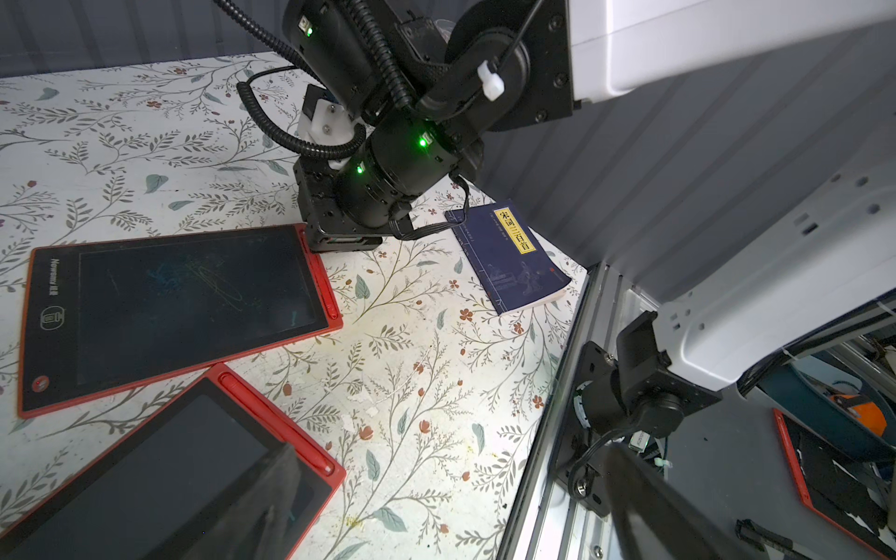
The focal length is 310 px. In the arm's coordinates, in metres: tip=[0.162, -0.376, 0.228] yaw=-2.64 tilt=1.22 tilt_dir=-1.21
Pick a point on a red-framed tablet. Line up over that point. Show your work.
Red-framed tablet: at (141, 310)
Where the gripper would land: (351, 530)
Gap right in the image ≈ -0.208 m
Gap up in the image ≈ 0.138 m
Image right, in the arm's axes = (cos(yaw), sin(yaw)) = (cos(-2.64), sin(-2.64)) = (-0.877, -0.481)
Image up, in the arm's axes = (-sin(yaw), cos(yaw)) = (0.481, -0.877)
Move = gap right × image right + gap up × image up = -0.208 × (-0.877, -0.481) + 0.138 × (0.481, -0.877) = (0.249, -0.021) m
New position = tip + move = (0.162, -0.376) + (0.249, -0.021) = (0.411, -0.397) m
Distance to move = √(0.249² + (-0.021)²) = 0.250 m
Lined up already (within 0.02 m)? 0.250 ≥ 0.02, so no
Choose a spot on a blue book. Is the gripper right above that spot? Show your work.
Blue book: at (521, 276)
Where the gripper would land: (351, 530)
Gap right in the image ≈ 0.189 m
Gap up in the image ≈ 0.285 m
Image right, in the arm's axes = (cos(yaw), sin(yaw)) = (cos(-2.64), sin(-2.64)) = (-0.877, -0.481)
Image up, in the arm's axes = (-sin(yaw), cos(yaw)) = (0.481, -0.877)
Move = gap right × image right + gap up × image up = 0.189 × (-0.877, -0.481) + 0.285 × (0.481, -0.877) = (-0.029, -0.341) m
New position = tip + move = (0.162, -0.376) + (-0.029, -0.341) = (0.133, -0.717) m
Distance to move = √((-0.029)² + (-0.341)²) = 0.342 m
Lined up (within 0.02 m)? 0.342 ≥ 0.02, so no
